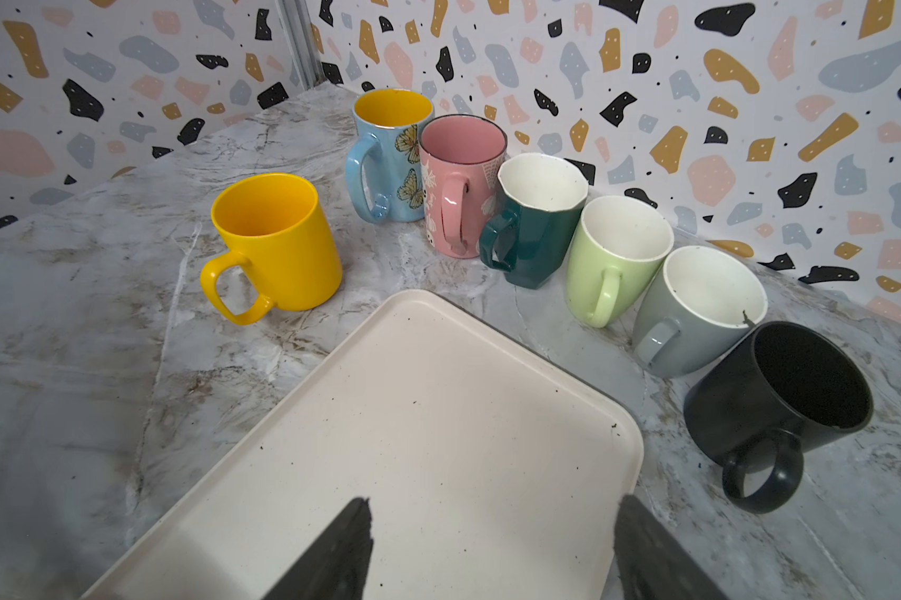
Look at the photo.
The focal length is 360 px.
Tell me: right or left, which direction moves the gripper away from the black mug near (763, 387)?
Left
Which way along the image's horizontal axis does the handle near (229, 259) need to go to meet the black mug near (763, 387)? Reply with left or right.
Right
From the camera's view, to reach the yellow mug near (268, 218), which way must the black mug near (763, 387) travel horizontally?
Left
